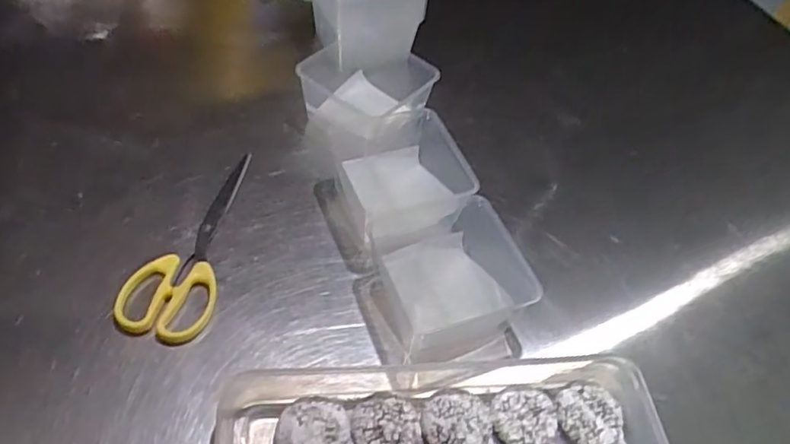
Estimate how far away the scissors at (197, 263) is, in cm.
49.8
